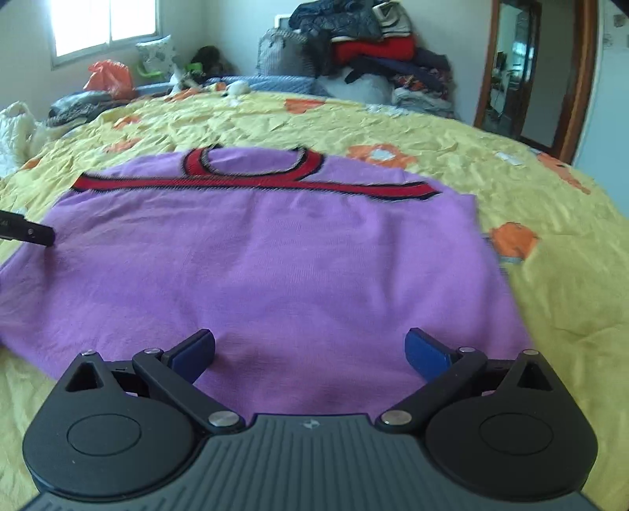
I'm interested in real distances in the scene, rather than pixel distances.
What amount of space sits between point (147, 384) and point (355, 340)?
0.354 ft

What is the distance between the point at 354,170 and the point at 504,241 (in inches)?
6.80

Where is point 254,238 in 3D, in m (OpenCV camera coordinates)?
(-0.041, -0.018, 0.209)

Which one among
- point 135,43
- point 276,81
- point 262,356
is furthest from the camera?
point 135,43

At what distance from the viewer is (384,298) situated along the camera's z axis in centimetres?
17.1

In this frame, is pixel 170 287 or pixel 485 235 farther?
pixel 485 235

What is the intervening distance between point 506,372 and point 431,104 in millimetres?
2021

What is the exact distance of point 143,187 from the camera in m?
0.269

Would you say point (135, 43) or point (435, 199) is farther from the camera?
point (135, 43)

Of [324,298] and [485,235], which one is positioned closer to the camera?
[324,298]

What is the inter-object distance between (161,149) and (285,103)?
12.96 inches

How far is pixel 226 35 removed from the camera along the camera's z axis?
2158mm

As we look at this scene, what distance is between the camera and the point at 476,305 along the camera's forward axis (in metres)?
0.161

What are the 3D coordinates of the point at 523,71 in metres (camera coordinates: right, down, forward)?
(2.739, -2.493, 2.437)

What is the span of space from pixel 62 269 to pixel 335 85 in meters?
1.948

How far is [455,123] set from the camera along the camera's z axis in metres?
0.539

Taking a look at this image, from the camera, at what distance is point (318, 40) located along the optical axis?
1.471 m

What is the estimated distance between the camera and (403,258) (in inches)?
7.71

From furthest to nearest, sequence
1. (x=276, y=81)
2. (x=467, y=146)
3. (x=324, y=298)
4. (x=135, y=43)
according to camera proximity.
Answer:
(x=135, y=43) > (x=276, y=81) > (x=467, y=146) > (x=324, y=298)

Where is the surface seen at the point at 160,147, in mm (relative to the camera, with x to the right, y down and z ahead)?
(-229, -177, 380)

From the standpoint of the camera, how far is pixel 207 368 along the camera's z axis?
0.134 meters

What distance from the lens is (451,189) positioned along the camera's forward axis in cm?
27.6

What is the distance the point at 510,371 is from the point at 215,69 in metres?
2.981
